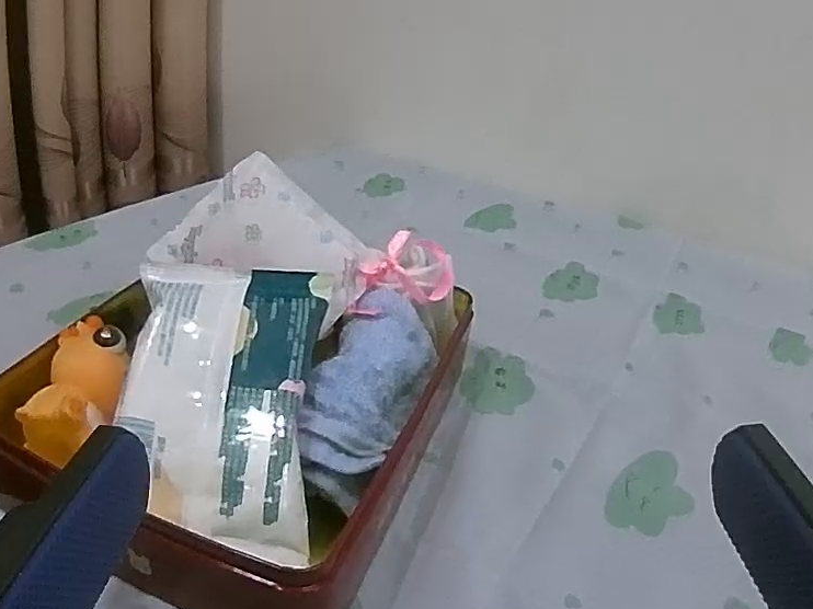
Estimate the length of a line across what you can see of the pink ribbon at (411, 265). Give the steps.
Actual size ≈ 5.0 cm
Opposite edges: (368, 253), (454, 278)
Size in the image = √((454 − 368)² + (278 − 253)²) = 90 px
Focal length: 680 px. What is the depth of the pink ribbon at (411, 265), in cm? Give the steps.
Distance from the camera = focal length × actual size / size in the image = 680 × 5.0 / 90 = 37.8 cm
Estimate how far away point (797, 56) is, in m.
0.574
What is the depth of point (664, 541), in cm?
30.3
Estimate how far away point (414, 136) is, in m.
0.831
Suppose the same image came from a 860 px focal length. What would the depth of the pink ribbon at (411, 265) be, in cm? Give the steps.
Distance from the camera = focal length × actual size / size in the image = 860 × 5.0 / 90 = 47.8 cm
